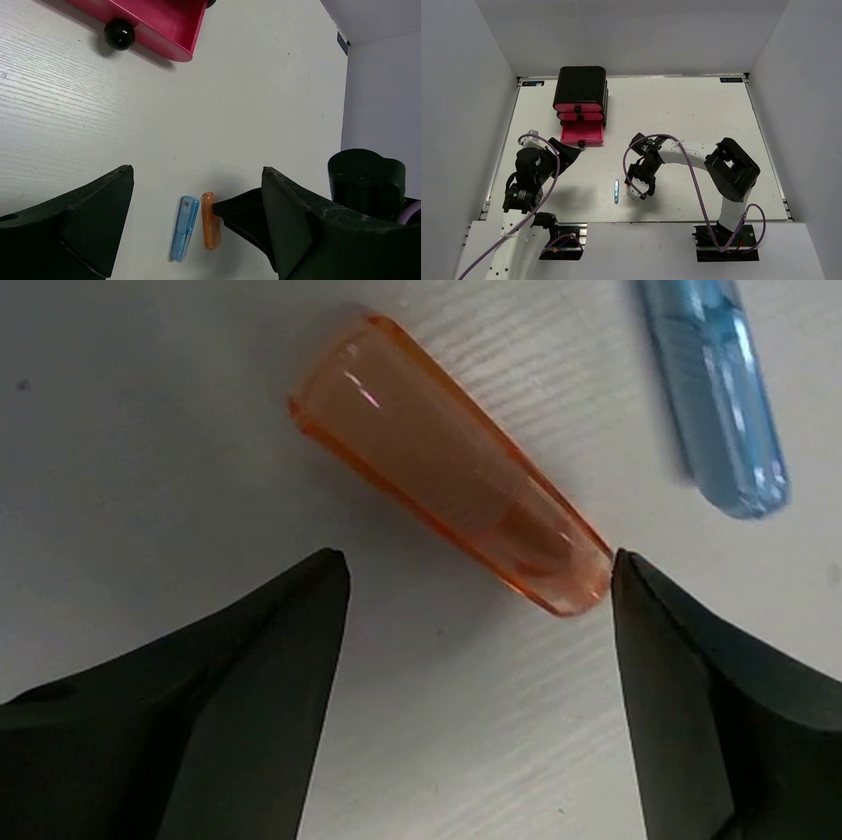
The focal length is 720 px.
Q: Could you work out how far sideways the hand must move to line up with the orange marker at <453, 467>? Reply in plain English.
A: I'd say 5 millimeters to the left.
Q: Tell me how far into the scene the orange marker at <453, 467> sits, measured from the camera. Reply in plain English.
A: Around 144 millimeters.
